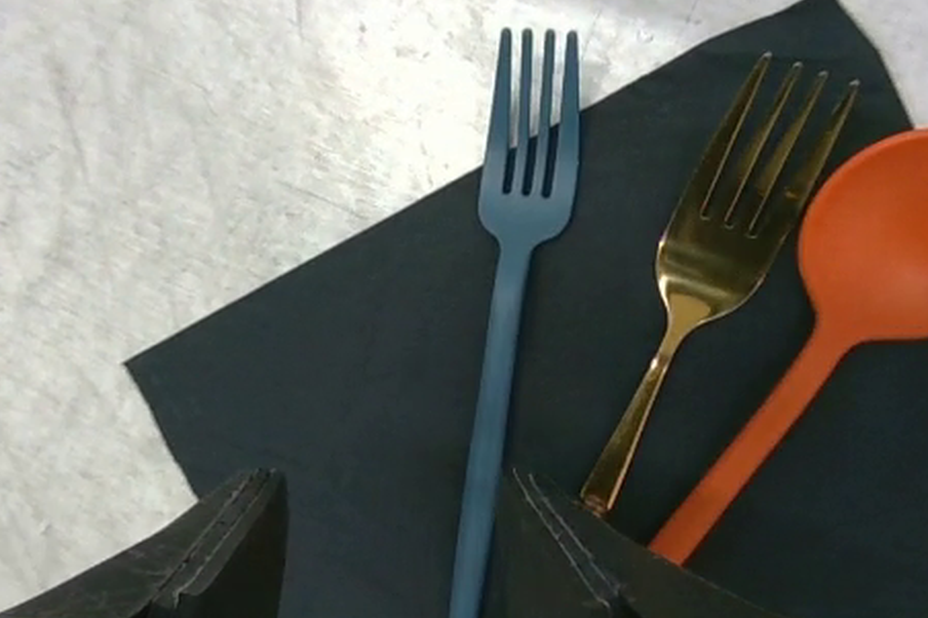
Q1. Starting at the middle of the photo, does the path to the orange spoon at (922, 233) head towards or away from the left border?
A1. away from

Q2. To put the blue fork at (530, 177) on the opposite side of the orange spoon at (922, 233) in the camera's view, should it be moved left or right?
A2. right

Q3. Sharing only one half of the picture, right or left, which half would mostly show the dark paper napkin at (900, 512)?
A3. right

